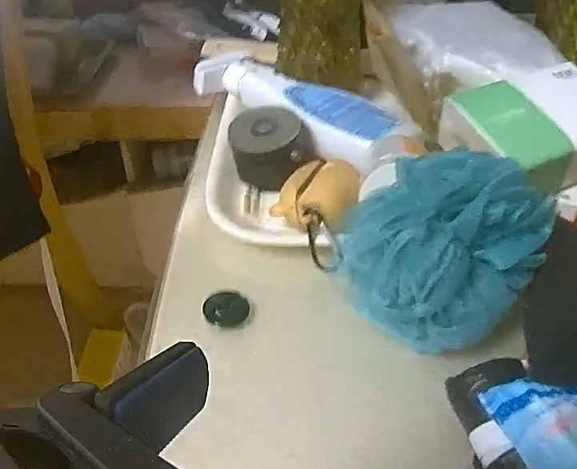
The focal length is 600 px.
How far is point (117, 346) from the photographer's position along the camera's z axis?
2.764 ft

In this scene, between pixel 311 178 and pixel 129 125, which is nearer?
pixel 311 178

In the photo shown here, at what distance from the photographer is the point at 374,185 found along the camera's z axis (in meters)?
0.38

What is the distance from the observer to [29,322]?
951 millimetres

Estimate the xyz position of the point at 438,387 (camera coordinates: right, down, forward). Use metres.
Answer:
(0.087, 0.091, 0.336)

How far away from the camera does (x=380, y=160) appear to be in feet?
1.32

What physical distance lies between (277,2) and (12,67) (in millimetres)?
347

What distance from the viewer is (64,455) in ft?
0.28

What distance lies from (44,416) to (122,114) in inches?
27.96

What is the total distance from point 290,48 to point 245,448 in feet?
1.15

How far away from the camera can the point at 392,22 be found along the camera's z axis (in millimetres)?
512

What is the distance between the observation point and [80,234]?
0.88 metres

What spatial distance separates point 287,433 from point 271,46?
41.3cm

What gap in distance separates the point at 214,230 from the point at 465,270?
0.20 m

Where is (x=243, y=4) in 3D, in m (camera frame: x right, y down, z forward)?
(-0.065, -0.294, 0.729)

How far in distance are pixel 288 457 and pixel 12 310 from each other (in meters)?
0.83

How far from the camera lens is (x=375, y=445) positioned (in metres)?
0.31

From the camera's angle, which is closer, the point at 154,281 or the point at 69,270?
the point at 69,270

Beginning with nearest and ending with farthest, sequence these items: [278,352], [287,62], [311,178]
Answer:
[278,352] < [311,178] < [287,62]

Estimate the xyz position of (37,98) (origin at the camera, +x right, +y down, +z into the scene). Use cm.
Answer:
(-35.2, -17.9, 75.4)

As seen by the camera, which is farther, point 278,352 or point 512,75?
point 512,75

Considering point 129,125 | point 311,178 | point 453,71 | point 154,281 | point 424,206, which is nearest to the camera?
point 424,206

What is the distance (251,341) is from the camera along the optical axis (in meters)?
0.37
